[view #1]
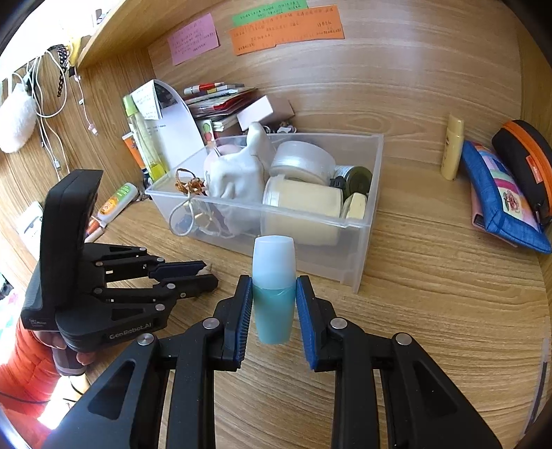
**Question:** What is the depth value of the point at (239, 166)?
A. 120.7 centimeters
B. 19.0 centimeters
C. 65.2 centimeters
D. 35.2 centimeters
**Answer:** B

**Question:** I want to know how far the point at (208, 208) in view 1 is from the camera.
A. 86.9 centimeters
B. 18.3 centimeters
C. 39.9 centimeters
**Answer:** B

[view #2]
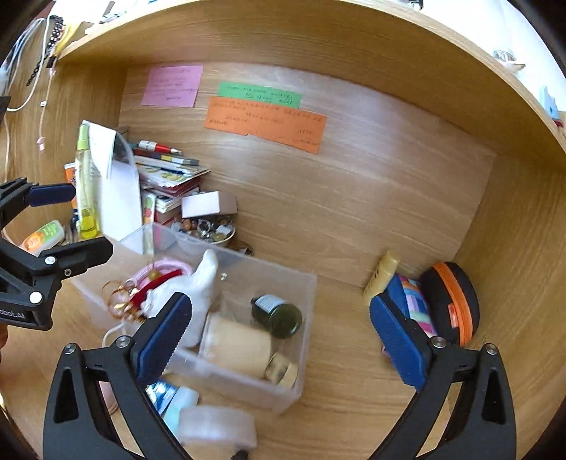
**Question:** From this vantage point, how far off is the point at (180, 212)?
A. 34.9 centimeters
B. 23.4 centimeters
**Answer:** A

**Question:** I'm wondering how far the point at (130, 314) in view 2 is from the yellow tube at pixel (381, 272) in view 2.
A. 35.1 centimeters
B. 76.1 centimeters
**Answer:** A

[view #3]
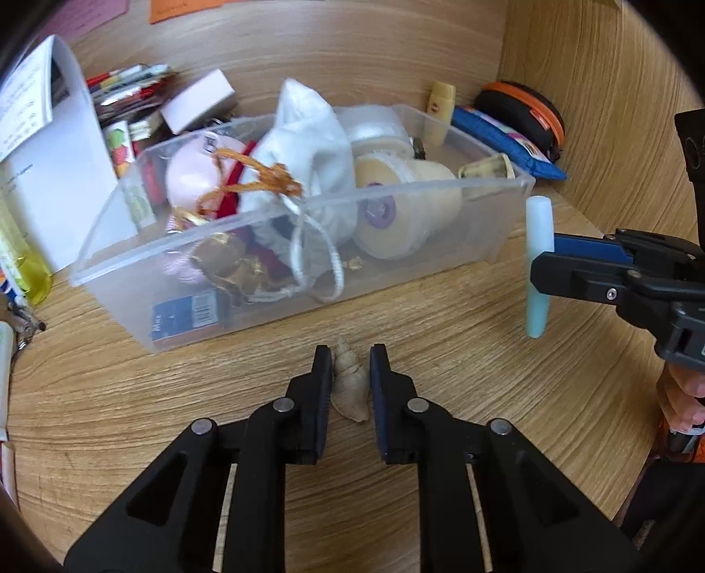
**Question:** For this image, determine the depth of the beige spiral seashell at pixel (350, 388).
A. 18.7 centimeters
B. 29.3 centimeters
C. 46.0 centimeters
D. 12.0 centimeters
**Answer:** D

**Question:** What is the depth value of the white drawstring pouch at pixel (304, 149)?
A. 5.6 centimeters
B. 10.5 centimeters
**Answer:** B

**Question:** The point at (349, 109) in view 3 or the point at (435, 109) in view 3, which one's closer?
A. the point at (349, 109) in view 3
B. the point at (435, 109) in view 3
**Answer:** A

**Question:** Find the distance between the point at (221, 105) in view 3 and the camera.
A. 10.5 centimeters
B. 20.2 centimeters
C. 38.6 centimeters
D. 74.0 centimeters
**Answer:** B

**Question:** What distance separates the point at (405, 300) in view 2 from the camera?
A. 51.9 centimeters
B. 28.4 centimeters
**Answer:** B

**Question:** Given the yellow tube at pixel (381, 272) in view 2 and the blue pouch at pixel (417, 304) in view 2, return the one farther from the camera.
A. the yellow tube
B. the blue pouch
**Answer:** A

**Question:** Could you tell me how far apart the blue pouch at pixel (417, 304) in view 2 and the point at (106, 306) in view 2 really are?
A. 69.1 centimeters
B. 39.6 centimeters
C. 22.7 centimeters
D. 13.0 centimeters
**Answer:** B

